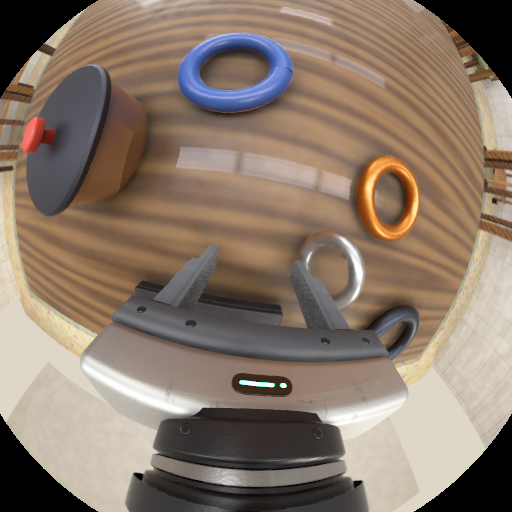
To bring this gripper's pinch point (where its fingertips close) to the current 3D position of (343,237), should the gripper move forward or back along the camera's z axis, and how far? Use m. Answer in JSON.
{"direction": "back", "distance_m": 0.047}

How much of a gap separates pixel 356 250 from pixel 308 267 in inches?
2.68

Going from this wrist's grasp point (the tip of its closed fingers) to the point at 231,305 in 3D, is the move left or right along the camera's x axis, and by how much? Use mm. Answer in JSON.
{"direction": "left", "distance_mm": 30}

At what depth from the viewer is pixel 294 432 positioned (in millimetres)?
27

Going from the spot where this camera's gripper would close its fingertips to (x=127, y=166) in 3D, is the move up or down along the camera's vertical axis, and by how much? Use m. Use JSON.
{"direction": "up", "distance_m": 0.113}

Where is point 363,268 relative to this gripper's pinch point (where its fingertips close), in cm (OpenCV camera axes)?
(10.1, 0.4, -5.9)

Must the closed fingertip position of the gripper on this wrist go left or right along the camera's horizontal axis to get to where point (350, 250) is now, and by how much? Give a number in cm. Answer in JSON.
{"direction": "right", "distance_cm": 8.9}

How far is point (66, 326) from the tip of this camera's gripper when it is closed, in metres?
2.881

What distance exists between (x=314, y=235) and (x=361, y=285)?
7.3 centimetres

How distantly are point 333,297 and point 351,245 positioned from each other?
0.194ft

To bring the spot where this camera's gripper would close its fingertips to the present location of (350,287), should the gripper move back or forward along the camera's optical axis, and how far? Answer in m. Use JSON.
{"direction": "back", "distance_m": 0.052}

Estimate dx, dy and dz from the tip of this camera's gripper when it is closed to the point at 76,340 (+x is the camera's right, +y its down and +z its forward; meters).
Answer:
(-2.422, 1.132, 1.173)

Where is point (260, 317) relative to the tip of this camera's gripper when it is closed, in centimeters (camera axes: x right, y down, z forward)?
(0.6, 6.9, 0.9)

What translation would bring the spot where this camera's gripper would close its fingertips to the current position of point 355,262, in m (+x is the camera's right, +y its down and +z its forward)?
(0.093, -0.002, -0.058)

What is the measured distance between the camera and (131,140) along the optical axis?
0.138m

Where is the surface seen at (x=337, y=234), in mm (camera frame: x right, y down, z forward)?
(80, -21, 166)

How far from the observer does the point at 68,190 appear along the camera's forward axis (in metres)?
0.091

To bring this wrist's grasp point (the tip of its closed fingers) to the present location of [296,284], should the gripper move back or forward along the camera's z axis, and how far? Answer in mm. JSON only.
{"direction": "back", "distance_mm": 25}

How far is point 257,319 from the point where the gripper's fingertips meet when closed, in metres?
0.072

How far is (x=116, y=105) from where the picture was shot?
9.3 centimetres
